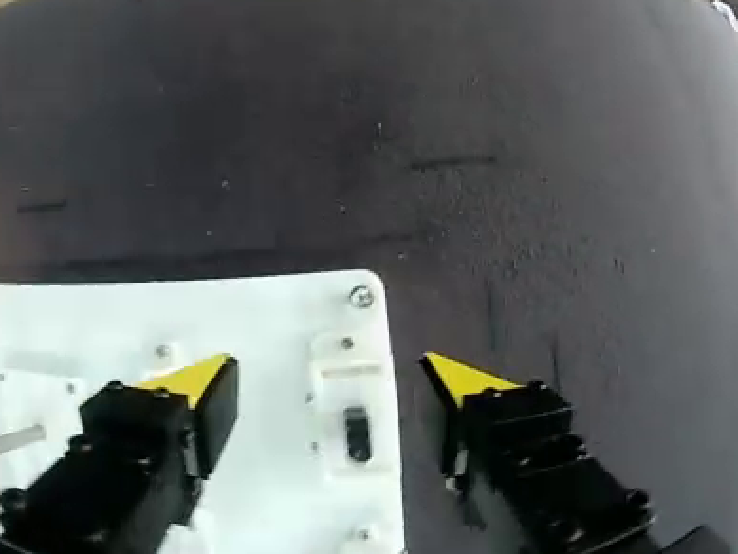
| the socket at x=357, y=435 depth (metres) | 0.13 |
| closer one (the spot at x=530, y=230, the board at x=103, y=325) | board at x=103, y=325 |
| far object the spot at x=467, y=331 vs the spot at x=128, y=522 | spot at x=467, y=331 |
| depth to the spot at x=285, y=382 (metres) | 0.16 |
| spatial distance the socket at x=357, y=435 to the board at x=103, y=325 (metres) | 0.12 |
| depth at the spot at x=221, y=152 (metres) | 0.17 |
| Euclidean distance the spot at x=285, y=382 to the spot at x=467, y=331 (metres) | 0.08 |
